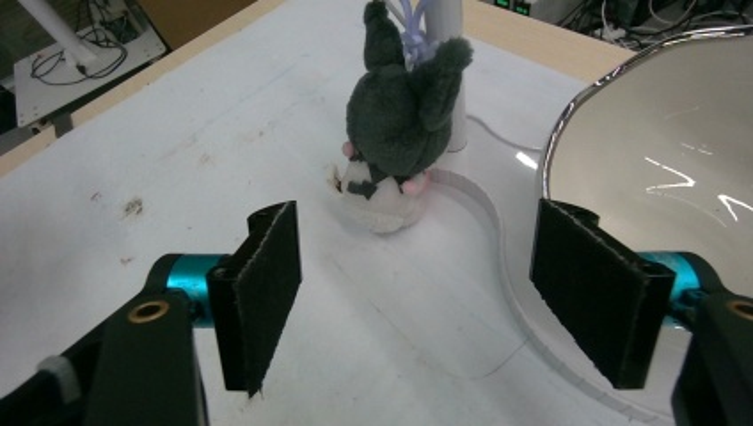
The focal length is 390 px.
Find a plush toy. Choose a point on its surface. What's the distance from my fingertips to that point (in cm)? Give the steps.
Where the fingertips would meet: at (406, 235), depth ≈ 11.2 cm
Plush toy: at (400, 103), depth ≈ 19.4 cm
Ahead = object depth - fingertip depth = 19.4 - 11.2 = 8.2 cm
Right of the fingertips ≈ 0.3 cm
Down from the fingertips ≈ -6.1 cm
Straight-line distance = √(ahead² + right² + down²) = √(8.2² + 0.3² + (-6.1)²) = 10.2 cm
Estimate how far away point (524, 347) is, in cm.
20.4
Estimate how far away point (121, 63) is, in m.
1.683
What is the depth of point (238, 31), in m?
0.499
